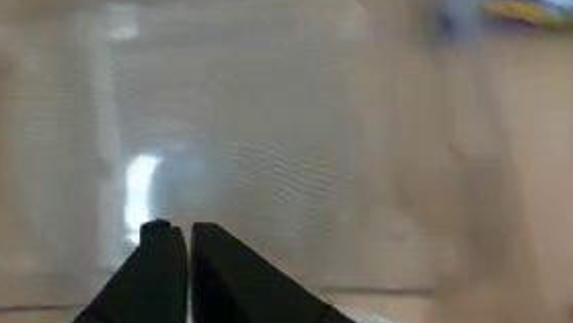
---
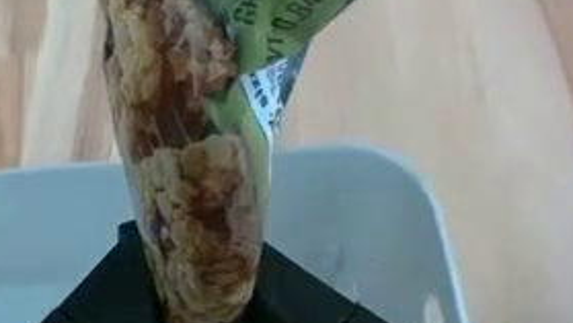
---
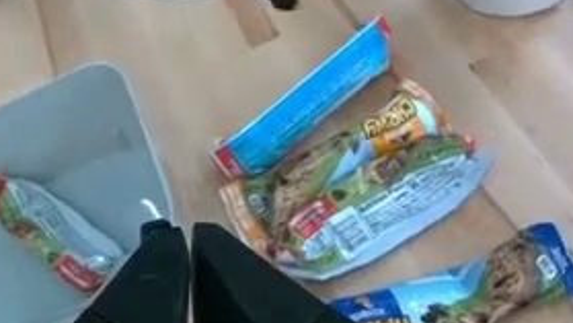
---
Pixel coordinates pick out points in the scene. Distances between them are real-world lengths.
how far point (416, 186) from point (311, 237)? 63 mm
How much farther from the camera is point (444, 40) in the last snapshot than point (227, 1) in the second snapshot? 381 mm
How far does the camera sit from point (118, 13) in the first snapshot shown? 366 mm
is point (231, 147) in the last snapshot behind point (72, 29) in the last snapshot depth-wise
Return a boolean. false
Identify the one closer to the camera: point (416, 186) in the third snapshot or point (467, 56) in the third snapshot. point (416, 186) in the third snapshot
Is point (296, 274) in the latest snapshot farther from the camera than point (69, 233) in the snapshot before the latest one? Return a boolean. true
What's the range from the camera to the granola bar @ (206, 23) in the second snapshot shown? 69 mm
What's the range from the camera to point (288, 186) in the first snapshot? 367 mm
